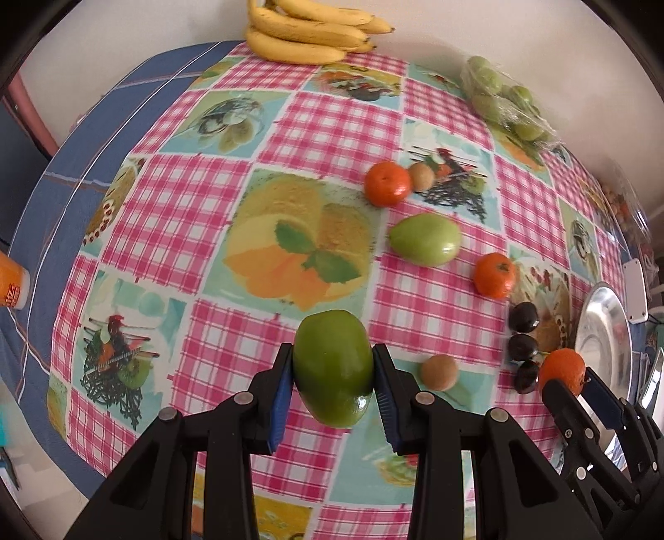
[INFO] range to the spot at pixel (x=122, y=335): 15.0 cm
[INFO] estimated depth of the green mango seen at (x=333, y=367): 9.6 cm
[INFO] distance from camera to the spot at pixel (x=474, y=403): 16.2 cm
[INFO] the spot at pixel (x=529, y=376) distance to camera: 15.0 cm
